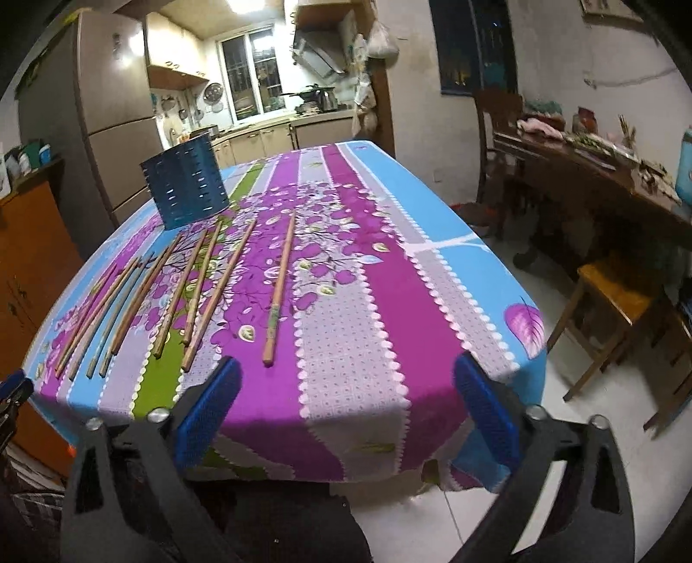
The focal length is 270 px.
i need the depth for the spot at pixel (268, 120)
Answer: 2749 mm
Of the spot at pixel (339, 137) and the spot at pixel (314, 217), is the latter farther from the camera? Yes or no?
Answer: no
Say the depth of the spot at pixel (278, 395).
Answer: 148 mm
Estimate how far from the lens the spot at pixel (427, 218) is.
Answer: 288 mm
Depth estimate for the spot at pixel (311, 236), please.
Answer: 288 mm
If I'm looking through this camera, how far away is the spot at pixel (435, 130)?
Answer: 1421 mm
